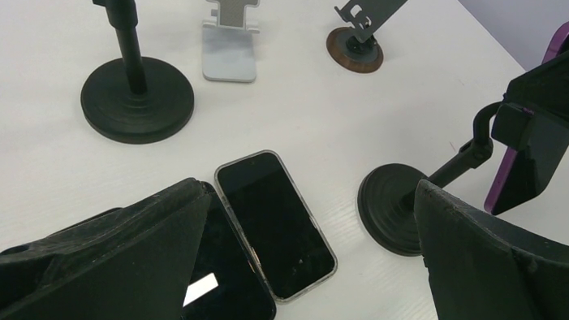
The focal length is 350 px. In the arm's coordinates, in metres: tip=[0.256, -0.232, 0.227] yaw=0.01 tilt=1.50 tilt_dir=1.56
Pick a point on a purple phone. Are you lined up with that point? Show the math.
Purple phone: pixel (528, 166)
Going straight down, the gripper lands at: (246, 291)
Error right in the image ≈ 0.170 m
Error up in the image ≈ 0.060 m
Image right, in the arm's axes = (cos(yaw), sin(yaw)) = (cos(0.01), sin(0.01)) = (1.000, 0.010)
Image up, in the arm's axes = (-sin(yaw), cos(yaw)) = (-0.010, 1.000)
Move = error right × image right + error up × image up = 0.170 × (1.000, 0.010) + 0.060 × (-0.010, 1.000) = (0.169, 0.062) m
Target = tip + move = (0.256, -0.232) + (0.169, 0.062) = (0.425, -0.170) m
Length of the move = √(0.169² + 0.062²) = 0.180 m
Lined up (within 0.02 m)? 0.180 ≥ 0.02, so no
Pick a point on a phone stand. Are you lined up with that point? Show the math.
Phone stand: pixel (354, 49)
Going straight down, the gripper lands at: (246, 291)
Error right in the image ≈ 0.116 m
Error up in the image ≈ 0.355 m
Image right, in the arm's axes = (cos(yaw), sin(yaw)) = (cos(0.01), sin(0.01)) = (1.000, 0.010)
Image up, in the arm's axes = (-sin(yaw), cos(yaw)) = (-0.010, 1.000)
Move = error right × image right + error up × image up = 0.116 × (1.000, 0.010) + 0.355 × (-0.010, 1.000) = (0.112, 0.356) m
Target = tip + move = (0.256, -0.232) + (0.112, 0.356) = (0.368, 0.124) m
Length of the move = √(0.112² + 0.356²) = 0.373 m
Lined up (within 0.02 m)? 0.373 ≥ 0.02, so no
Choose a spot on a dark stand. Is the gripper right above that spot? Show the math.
Dark stand: pixel (136, 93)
Going straight down, the gripper lands at: (246, 291)
Error right in the image ≈ -0.142 m
Error up in the image ≈ 0.184 m
Image right, in the arm's axes = (cos(yaw), sin(yaw)) = (cos(0.01), sin(0.01)) = (1.000, 0.010)
Image up, in the arm's axes = (-sin(yaw), cos(yaw)) = (-0.010, 1.000)
Move = error right × image right + error up × image up = -0.142 × (1.000, 0.010) + 0.184 × (-0.010, 1.000) = (-0.144, 0.183) m
Target = tip + move = (0.256, -0.232) + (-0.144, 0.183) = (0.112, -0.049) m
Length of the move = √((-0.144)² + 0.183²) = 0.233 m
Lined up (within 0.02 m)? 0.233 ≥ 0.02, so no
